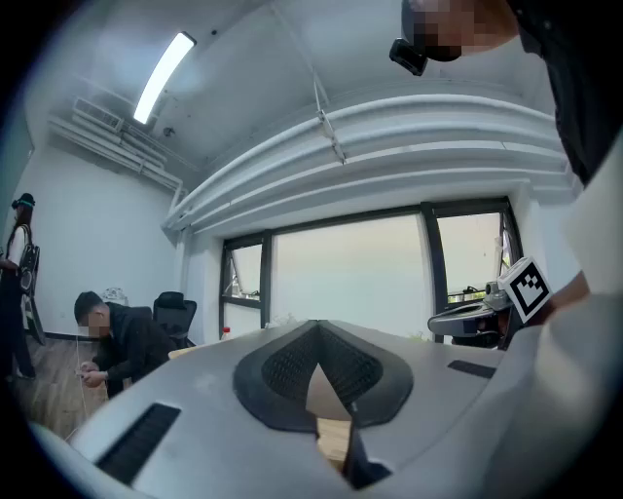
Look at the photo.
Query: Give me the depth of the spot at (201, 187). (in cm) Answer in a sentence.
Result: The spot at (201, 187) is at a depth of 115.2 centimeters.
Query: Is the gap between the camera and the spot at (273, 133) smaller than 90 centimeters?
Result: no
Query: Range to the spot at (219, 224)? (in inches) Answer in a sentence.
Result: The spot at (219, 224) appears at a camera distance of 70.2 inches.
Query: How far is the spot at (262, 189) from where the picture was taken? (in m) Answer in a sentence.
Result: From the lens, the spot at (262, 189) is about 1.308 meters away.
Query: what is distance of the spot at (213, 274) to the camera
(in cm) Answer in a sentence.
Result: Measured from the camera, the spot at (213, 274) is 182.6 centimeters away.
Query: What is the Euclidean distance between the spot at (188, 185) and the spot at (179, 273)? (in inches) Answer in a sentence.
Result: The straight-line distance between the spot at (188, 185) and the spot at (179, 273) is 59.8 inches.
